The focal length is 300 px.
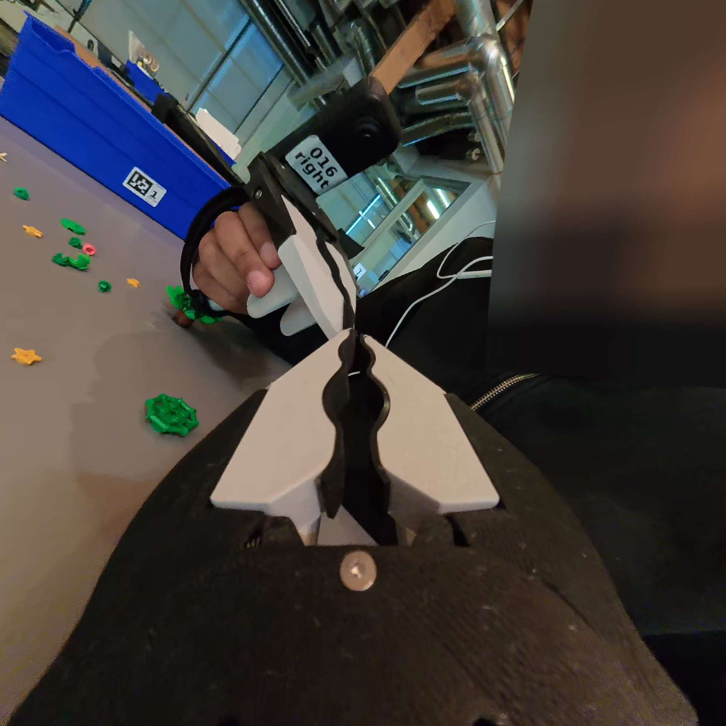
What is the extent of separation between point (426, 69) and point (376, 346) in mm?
3429

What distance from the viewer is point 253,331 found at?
0.384 meters

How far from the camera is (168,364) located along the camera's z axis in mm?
221

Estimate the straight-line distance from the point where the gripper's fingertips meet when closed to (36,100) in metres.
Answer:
0.484

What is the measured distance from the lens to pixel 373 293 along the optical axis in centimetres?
42.1

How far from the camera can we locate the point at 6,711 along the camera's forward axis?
7.5cm

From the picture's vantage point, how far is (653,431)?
19.4 cm

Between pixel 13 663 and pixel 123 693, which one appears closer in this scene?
pixel 123 693

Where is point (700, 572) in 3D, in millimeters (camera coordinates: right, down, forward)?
(168, 104, 152)

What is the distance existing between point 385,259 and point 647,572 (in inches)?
190.24

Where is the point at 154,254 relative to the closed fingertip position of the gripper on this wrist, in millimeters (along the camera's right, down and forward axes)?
(-242, -112, 200)

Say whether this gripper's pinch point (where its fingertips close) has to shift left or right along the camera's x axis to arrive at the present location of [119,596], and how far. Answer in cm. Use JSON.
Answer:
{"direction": "left", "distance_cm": 4.0}

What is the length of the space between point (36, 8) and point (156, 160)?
4816 millimetres

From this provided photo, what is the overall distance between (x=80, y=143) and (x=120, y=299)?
11.37 inches

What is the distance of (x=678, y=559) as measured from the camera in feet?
0.516

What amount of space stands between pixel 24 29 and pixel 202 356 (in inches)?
14.93

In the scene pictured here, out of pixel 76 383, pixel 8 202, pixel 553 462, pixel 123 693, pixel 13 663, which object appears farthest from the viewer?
pixel 8 202

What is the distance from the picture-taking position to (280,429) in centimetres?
8.2

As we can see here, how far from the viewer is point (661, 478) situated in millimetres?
179

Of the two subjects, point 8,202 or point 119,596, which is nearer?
point 119,596

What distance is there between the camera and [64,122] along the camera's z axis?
0.351 m

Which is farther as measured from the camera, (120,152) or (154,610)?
(120,152)

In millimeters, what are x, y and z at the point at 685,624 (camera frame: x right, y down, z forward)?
(154, 124, 145)

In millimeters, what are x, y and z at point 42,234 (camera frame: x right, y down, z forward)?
(-238, -96, 226)

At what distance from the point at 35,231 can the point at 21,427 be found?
7.27 inches

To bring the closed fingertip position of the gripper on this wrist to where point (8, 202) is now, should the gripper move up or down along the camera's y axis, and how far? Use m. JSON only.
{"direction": "up", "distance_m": 0.106}

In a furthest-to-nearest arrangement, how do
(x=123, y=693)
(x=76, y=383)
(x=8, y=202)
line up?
(x=8, y=202)
(x=76, y=383)
(x=123, y=693)
